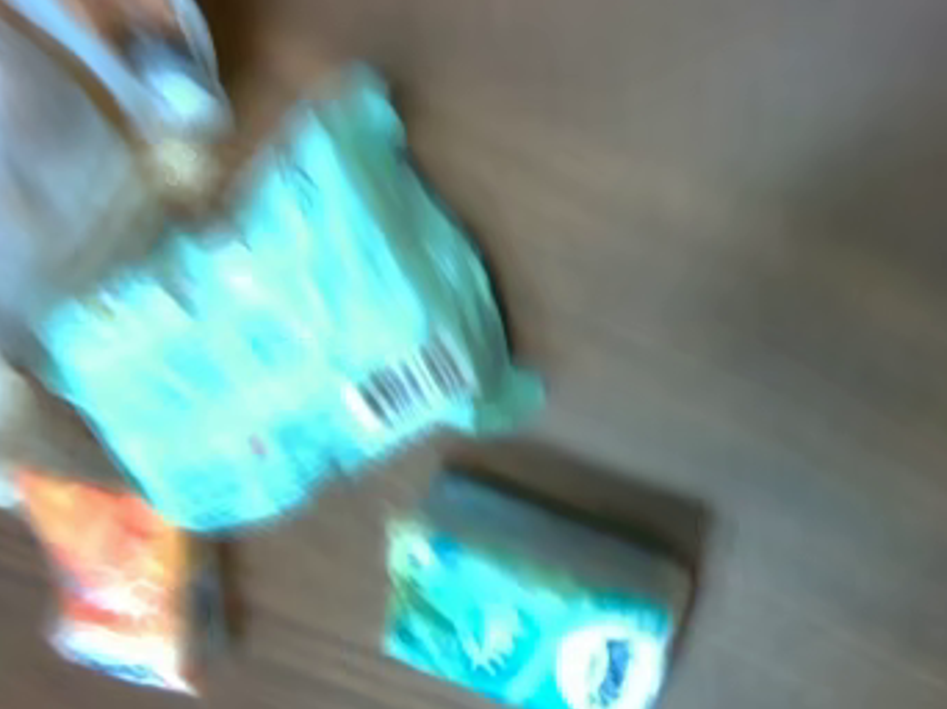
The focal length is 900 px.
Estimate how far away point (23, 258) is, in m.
0.212
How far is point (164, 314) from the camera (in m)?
0.216
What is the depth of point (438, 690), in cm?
28.5
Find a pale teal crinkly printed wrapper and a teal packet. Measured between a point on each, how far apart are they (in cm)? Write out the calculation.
Pale teal crinkly printed wrapper: at (294, 342), depth ≈ 21.2 cm
Teal packet: at (535, 602), depth ≈ 21.7 cm
Difference across the image ≈ 8.4 cm
Depth difference = 21.7 - 21.2 = 0.5 cm
Distance = sqrt(difference across the image^2 + depth difference^2) = sqrt(8.4^2 + 0.5^2) = 8.4 cm
